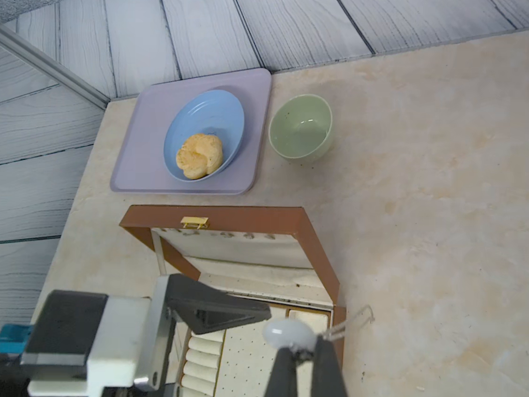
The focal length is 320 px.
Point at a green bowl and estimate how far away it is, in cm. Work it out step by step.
Pixel: (301, 134)
Endpoints: (269, 128), (332, 128)
Apparent span = 332 - 269 = 63 px
Real span ~ 11.2 cm
Depth = focal length * real span / apparent span = 320 * 11.2 / 63 = 56.9 cm
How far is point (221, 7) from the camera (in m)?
0.58
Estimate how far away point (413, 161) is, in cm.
49.6
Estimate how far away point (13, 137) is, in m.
0.69
